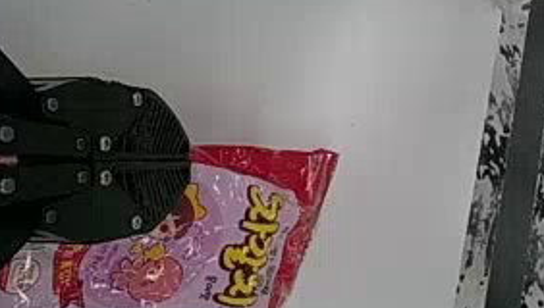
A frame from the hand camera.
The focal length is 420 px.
Behind the surface at (454, 110), at a greater camera distance, sits the surface at (514, 230), by one thousand four hundred forty-two millimetres.
The surface at (382, 52) has a depth from the camera of three hundred eighty-three millimetres.
The segment joining the surface at (514, 230) and the surface at (394, 231) has a length of one thousand eight hundred fifty-three millimetres.
Of the surface at (367, 62) and the surface at (531, 18), the one sitting further away is the surface at (531, 18).
The estimated depth of the surface at (394, 231) from the camera is three hundred seventy-eight millimetres.
The distance between the lens and the surface at (33, 29) is two hundred forty-one millimetres.
A string stretched from the surface at (367, 62) to the surface at (454, 110) would measure one hundred thirty-five millimetres.
